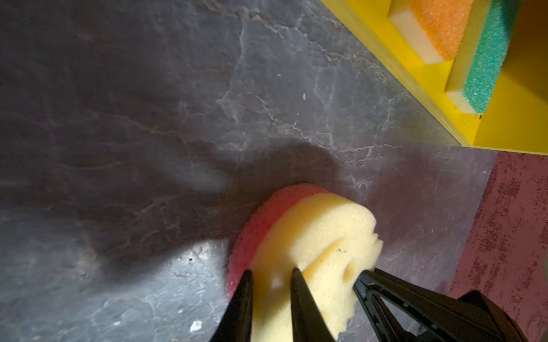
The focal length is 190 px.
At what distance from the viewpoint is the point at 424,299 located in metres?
0.125

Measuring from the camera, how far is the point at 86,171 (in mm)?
75

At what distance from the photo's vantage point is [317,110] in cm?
13.1

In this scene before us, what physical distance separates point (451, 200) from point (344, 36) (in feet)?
1.207

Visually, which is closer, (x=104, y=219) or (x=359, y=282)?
(x=104, y=219)

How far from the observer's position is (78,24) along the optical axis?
0.217 ft

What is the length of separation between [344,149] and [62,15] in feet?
0.527

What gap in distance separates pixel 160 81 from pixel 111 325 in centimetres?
10.8

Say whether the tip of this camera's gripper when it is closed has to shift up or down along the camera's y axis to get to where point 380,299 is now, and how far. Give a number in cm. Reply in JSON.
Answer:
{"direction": "down", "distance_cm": 4.0}

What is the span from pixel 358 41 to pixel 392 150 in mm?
108

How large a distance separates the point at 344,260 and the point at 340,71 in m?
0.117

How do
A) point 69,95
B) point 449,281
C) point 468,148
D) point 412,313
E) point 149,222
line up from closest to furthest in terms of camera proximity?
point 69,95 → point 149,222 → point 412,313 → point 468,148 → point 449,281

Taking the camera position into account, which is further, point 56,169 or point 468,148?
point 468,148

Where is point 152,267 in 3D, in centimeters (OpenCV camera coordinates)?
(-5.9, 4.5, 9.6)

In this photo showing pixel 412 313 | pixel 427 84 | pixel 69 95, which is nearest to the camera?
pixel 69 95

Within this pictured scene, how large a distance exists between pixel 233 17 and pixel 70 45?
0.064 meters

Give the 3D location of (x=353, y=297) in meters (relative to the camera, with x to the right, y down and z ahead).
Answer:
(0.058, 0.085, 0.137)

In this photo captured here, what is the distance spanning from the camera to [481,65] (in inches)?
7.49

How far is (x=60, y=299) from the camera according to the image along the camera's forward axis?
0.259 ft

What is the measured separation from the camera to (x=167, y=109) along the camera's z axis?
0.085 meters

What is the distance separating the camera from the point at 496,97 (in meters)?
0.281

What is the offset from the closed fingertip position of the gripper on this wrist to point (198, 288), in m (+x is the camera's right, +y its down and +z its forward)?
(-0.042, 0.013, 0.017)

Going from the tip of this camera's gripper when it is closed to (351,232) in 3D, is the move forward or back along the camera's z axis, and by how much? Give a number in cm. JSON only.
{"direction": "forward", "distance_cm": 1.9}

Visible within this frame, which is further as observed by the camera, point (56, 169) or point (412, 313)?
point (412, 313)

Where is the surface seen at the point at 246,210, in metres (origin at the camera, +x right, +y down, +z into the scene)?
(-0.015, 0.023, 0.118)

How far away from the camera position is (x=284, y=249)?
9.0 cm

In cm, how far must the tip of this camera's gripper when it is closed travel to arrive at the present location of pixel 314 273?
2.4
